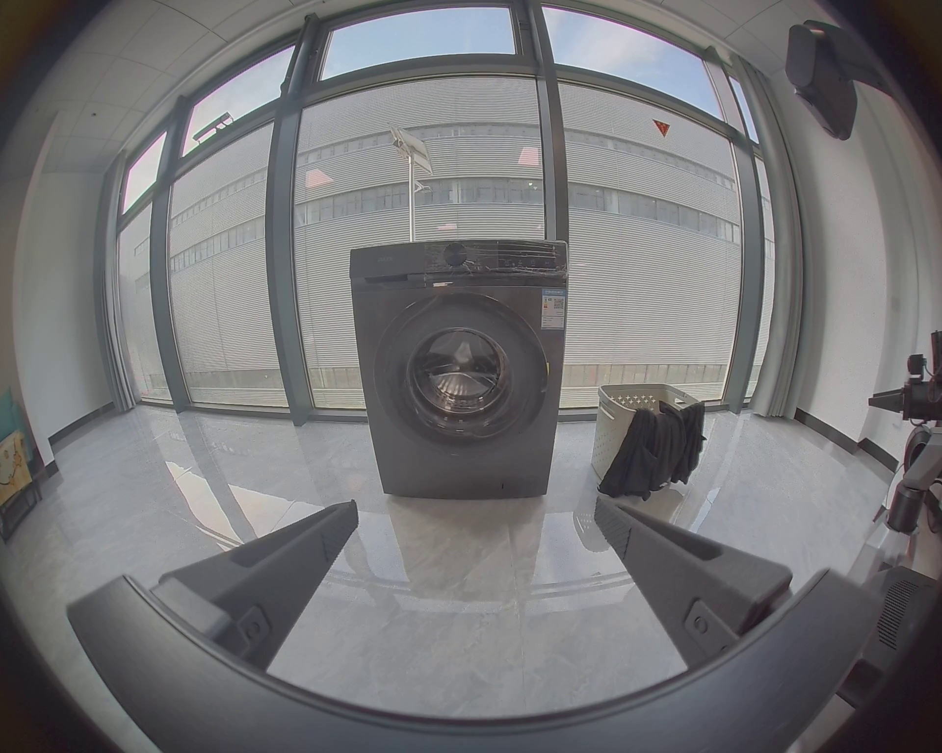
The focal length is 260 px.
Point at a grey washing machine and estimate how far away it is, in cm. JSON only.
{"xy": [459, 325], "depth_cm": 62.2}
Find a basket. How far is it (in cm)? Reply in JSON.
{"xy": [616, 419], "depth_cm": 76.1}
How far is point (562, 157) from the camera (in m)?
0.88
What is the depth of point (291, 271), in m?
1.16
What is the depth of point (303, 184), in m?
1.03
